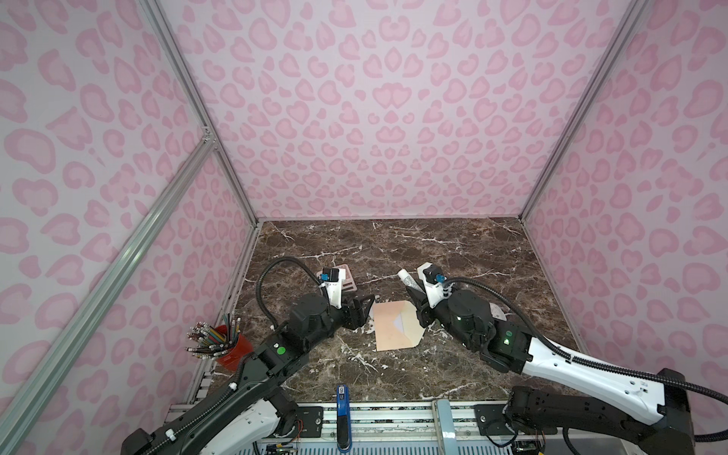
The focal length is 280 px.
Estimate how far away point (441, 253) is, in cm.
111.0
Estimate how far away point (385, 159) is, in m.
1.058
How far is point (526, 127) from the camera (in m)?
0.967
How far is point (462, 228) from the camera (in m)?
1.200
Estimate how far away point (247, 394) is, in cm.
48.1
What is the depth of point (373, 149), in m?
1.026
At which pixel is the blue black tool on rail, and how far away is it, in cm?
(342, 394), 75.6 cm
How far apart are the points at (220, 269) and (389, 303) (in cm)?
63.2
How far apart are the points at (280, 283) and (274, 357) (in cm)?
52.4
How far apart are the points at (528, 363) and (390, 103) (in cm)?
80.4
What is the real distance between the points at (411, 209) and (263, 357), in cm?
88.1
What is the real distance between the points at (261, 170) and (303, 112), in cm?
29.7
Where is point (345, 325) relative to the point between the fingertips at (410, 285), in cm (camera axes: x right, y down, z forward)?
-15.7, 8.7, -5.0
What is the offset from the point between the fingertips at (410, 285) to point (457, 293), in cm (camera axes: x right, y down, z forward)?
6.5, -1.1, -17.5
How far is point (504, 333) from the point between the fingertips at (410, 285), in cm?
24.6
